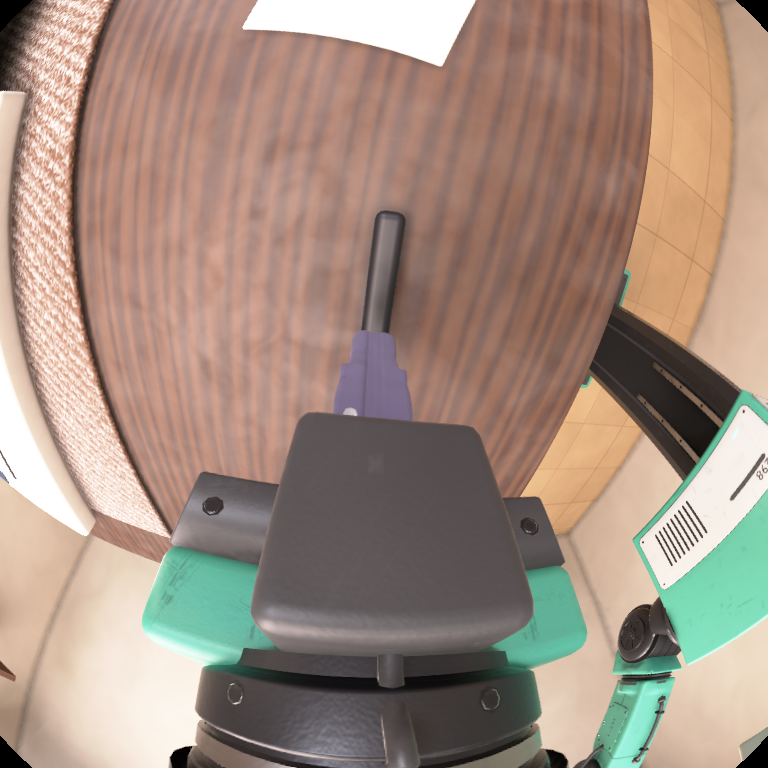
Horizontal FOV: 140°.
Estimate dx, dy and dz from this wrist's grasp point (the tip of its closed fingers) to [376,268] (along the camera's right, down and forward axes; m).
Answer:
(0.002, -0.046, 0.005)

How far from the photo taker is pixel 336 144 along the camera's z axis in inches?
5.61

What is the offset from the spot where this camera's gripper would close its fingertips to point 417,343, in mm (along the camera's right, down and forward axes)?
(29, -7, 43)

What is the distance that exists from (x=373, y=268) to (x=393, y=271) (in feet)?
0.038

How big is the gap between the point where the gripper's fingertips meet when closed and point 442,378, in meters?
0.077

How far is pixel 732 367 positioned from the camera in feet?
2.497

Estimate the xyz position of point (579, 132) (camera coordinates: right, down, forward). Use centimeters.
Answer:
(12.9, -16.5, 13.0)

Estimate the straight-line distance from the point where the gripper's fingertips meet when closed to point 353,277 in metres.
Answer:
0.051

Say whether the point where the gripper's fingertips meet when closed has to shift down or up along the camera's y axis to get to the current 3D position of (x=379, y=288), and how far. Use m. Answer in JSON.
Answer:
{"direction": "up", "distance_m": 0.036}

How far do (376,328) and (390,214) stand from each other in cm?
7.0

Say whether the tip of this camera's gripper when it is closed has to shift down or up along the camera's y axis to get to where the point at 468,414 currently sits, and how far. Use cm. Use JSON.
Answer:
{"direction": "down", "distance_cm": 4.5}

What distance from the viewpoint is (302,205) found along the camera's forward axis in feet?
0.529

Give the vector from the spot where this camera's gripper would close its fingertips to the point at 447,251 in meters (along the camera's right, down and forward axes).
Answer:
(0.045, -0.061, 0.011)

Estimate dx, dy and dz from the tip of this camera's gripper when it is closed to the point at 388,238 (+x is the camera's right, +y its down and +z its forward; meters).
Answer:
(0.008, -0.061, -0.004)

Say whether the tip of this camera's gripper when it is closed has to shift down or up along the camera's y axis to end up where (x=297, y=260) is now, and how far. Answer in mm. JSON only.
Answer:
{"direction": "up", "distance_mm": 56}

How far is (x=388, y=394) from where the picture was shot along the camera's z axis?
4.47 inches

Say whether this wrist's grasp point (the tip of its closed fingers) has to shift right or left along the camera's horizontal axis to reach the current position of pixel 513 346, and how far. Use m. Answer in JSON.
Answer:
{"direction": "right", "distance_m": 0.100}

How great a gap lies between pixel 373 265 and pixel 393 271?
0.040 feet

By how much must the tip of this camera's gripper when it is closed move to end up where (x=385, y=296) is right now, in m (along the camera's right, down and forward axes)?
(0.007, -0.031, 0.014)

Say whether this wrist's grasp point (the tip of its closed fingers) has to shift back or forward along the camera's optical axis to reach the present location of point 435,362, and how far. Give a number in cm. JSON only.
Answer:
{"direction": "forward", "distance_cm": 5.1}
